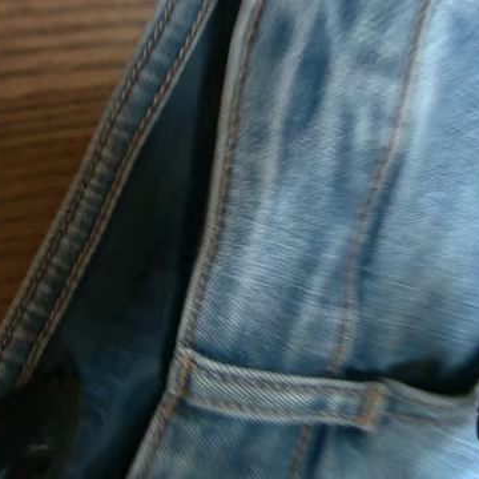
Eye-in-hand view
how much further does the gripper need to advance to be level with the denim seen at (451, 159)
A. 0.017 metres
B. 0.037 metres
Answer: B
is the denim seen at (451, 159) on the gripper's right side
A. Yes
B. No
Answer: A
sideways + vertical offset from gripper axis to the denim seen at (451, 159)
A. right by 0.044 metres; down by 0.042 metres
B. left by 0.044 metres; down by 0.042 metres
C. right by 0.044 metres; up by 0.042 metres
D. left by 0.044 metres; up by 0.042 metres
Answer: C
